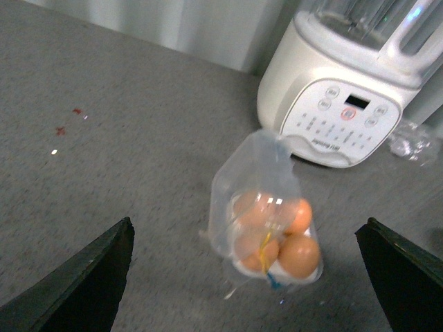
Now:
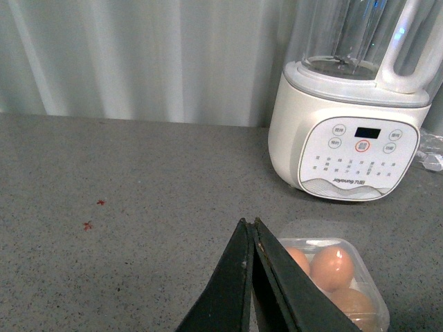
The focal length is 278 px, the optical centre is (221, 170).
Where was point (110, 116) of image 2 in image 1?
[95, 21]
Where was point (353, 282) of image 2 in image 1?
[307, 231]
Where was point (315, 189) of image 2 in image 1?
[292, 146]
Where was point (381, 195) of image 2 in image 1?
[349, 165]
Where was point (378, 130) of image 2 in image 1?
[367, 102]
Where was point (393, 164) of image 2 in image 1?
[369, 138]
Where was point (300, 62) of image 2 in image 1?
[312, 14]
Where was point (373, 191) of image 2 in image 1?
[343, 160]
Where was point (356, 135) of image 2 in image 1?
[346, 101]
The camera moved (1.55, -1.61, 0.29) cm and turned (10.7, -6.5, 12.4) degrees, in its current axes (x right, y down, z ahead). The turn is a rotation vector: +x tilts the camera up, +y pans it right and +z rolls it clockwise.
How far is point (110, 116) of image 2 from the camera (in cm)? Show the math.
Match in image 1: (95, 21)
Lens distortion: small
Without the rotation = (95, 21) rotated by (-10.7, 6.5, -12.4) degrees = (118, 110)
Parallax in x = 118 − 110 = 8 px, too small to triangulate
Depth ≈ 64.7 cm
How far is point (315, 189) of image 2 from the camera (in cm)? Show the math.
Match in image 1: (292, 146)
Lens distortion: small
Without the rotation = (292, 146) rotated by (-10.7, 6.5, -12.4) degrees = (325, 179)
Parallax in x = 325 − 315 = 10 px
Pixels from centre = 325 − 221 = 104 px
Depth = (focal length × move right − pixels from centre × move ahead) / parallax = (278 × 1.55 − 104 × 0.29) / 10 = (430.9 − 30.16) / 10 = 400.74 / 10 = 40.1 cm
